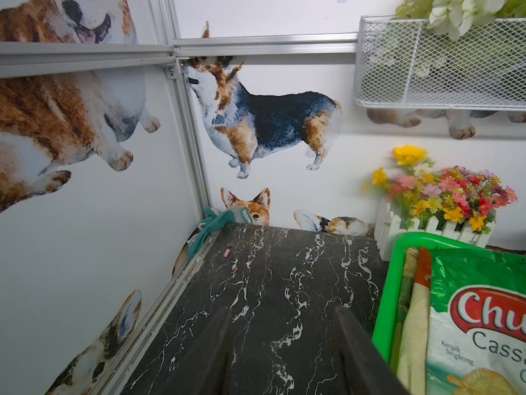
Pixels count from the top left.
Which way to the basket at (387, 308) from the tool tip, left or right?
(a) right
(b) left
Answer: a
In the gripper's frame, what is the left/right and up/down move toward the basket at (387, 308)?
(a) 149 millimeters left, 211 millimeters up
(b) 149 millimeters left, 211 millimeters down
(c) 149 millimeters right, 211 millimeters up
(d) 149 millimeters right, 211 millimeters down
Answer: d
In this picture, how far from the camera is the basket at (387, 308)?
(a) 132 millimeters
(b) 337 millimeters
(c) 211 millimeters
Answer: b
